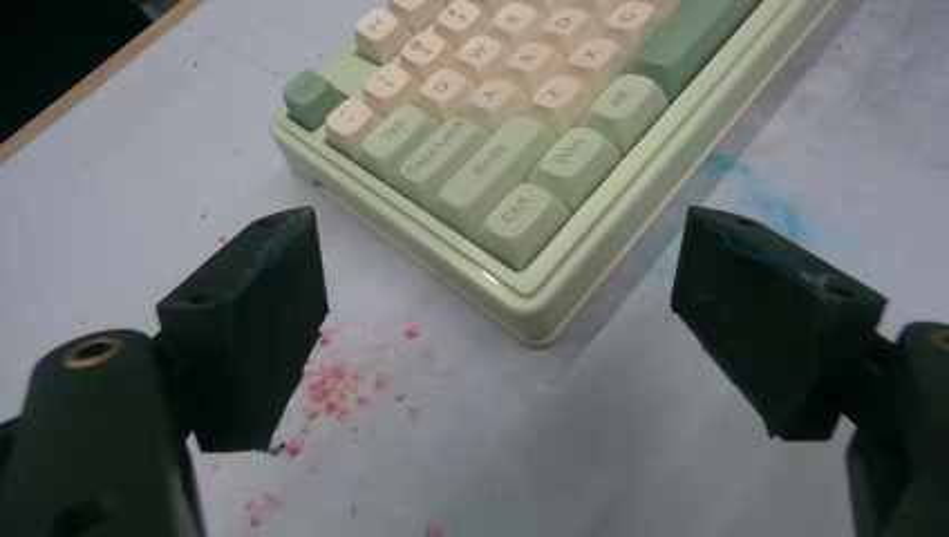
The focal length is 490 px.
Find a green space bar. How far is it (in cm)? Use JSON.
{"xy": [686, 41], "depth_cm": 14.5}
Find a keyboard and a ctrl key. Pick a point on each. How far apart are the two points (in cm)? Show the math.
Keyboard: pixel (509, 126), depth ≈ 14.7 cm
Ctrl key: pixel (529, 218), depth ≈ 13.0 cm
Offset across the image ≈ 3.0 cm
Depth offset = 14.7 - 13.0 = 1.7 cm
Total distance = √(offset across the image² + depth offset²) = √(3.0² + 1.7²) = 3.4 cm
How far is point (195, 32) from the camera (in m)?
0.335
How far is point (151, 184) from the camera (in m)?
0.252
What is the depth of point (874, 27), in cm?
16.0
